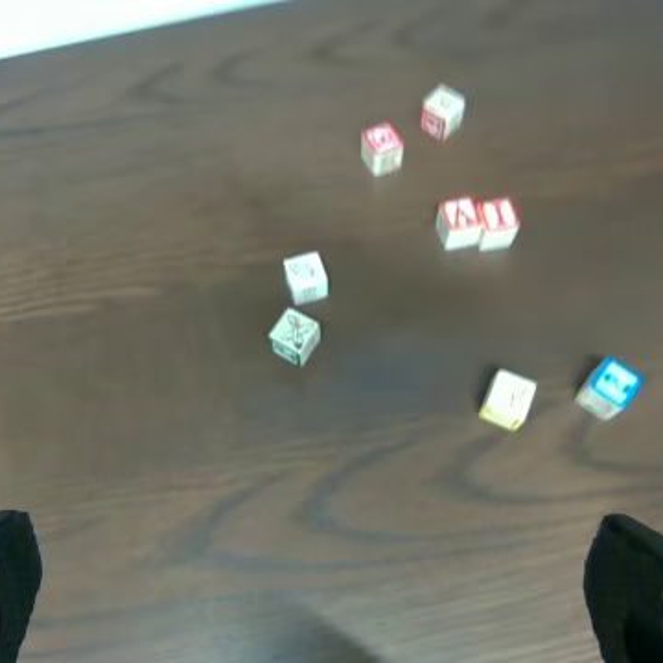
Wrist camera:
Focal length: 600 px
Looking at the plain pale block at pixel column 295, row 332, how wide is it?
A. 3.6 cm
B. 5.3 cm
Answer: A
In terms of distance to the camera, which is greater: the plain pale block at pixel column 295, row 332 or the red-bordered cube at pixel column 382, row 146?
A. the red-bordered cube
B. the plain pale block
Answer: A
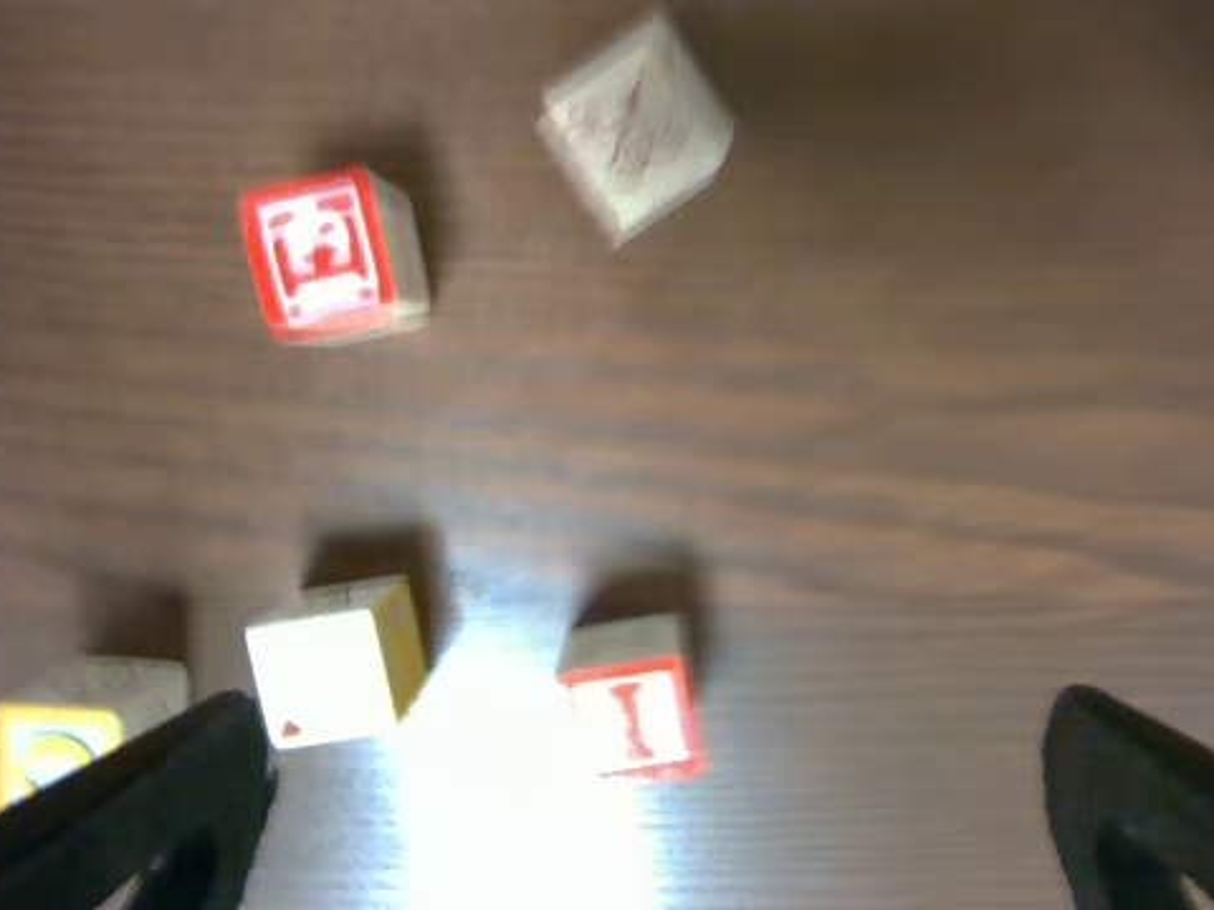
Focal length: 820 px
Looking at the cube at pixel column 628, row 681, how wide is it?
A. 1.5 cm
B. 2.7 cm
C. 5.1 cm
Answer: B
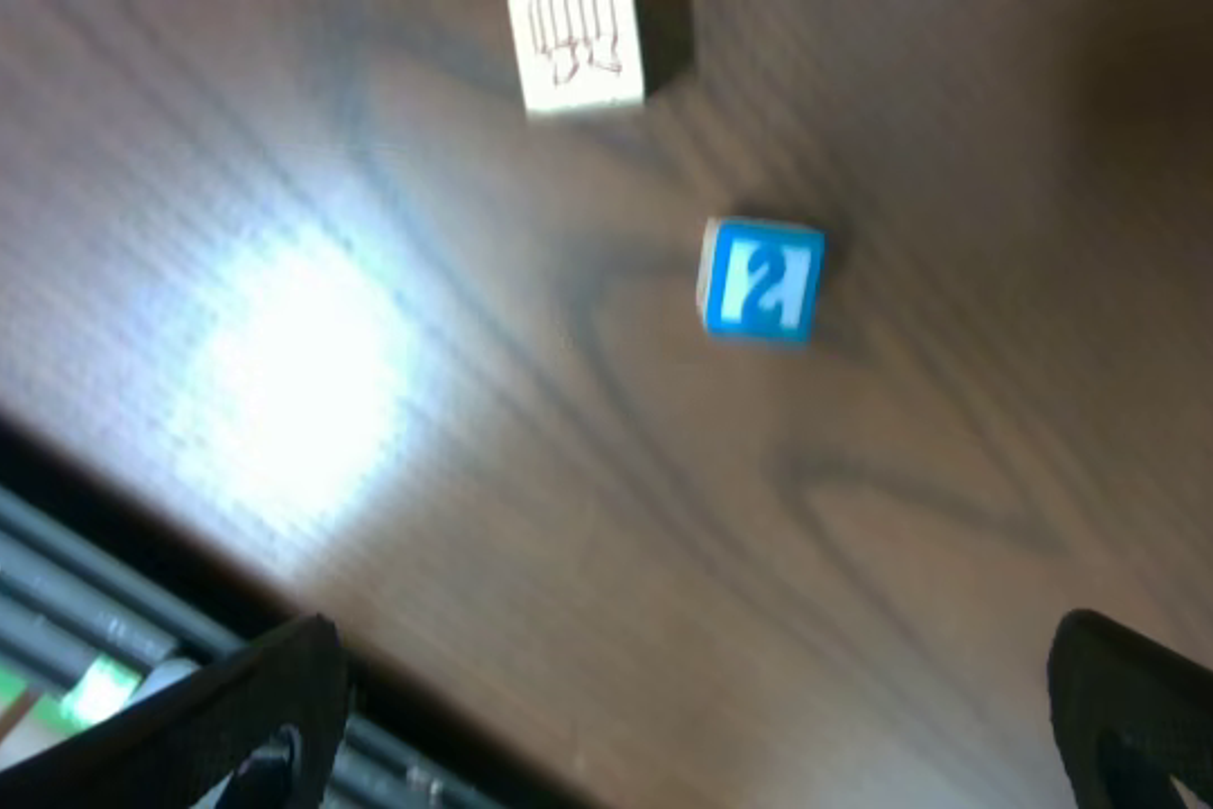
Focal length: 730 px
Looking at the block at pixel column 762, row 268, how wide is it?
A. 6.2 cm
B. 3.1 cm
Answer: B
